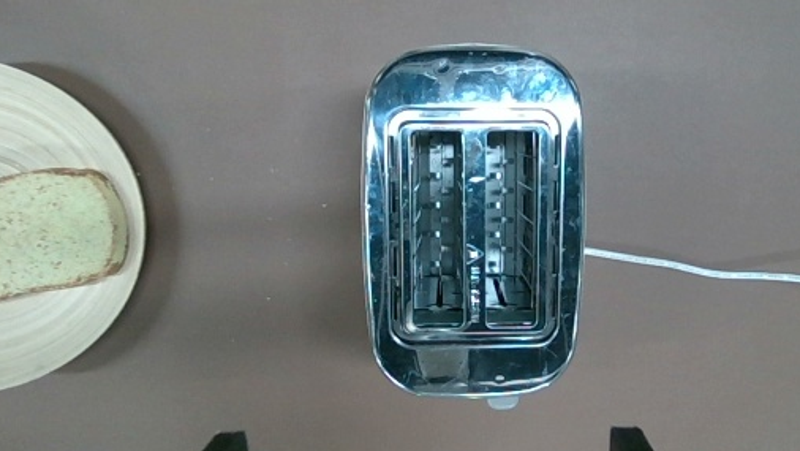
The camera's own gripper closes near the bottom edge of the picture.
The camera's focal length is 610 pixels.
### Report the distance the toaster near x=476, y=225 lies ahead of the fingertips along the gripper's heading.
10.5 in

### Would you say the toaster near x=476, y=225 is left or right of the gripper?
right

